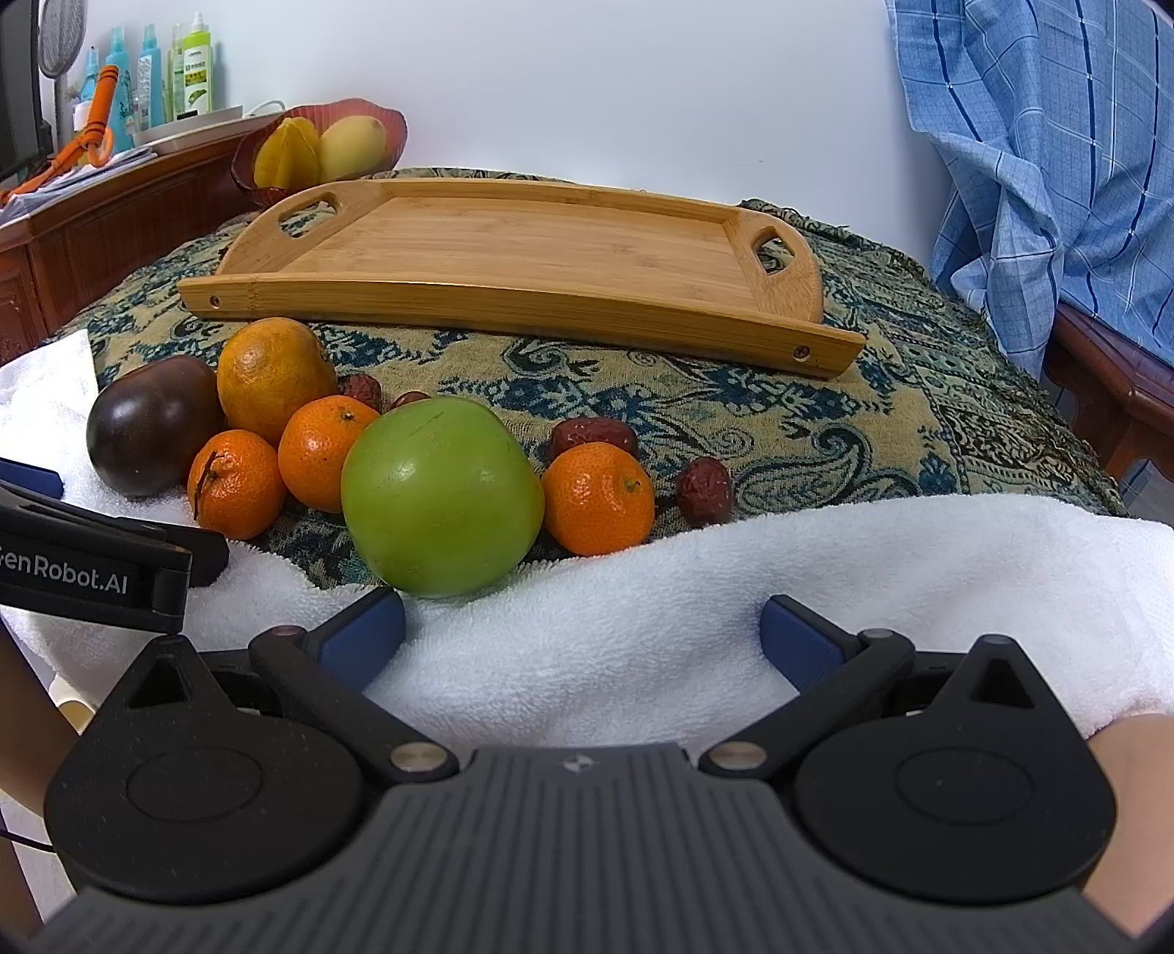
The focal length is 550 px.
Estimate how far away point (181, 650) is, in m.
0.07
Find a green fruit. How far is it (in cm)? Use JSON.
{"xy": [442, 494], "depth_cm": 13.4}
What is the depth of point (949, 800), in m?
0.04
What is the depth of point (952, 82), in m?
0.48
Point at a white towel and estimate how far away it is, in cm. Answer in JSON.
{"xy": [637, 643], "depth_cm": 13.2}
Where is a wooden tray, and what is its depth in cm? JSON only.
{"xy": [548, 260], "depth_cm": 32.5}
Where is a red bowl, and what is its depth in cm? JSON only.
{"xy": [323, 114], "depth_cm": 56.1}
